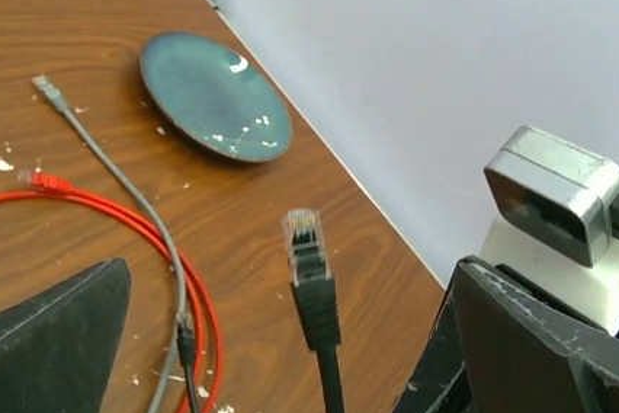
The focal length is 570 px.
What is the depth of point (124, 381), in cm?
43.3
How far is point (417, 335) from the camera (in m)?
0.702
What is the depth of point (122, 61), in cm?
66.7
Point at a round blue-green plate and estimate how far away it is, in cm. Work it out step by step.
Pixel: (205, 87)
Edge pixels: (155, 36), (275, 156)
Size in pixels = sqrt((275 - 155)^2 + (156 - 36)^2) = 170 px
Real size: about 20.9 cm
Depth = focal length * real size / size in pixels = 570 * 20.9 / 170 = 70.1 cm
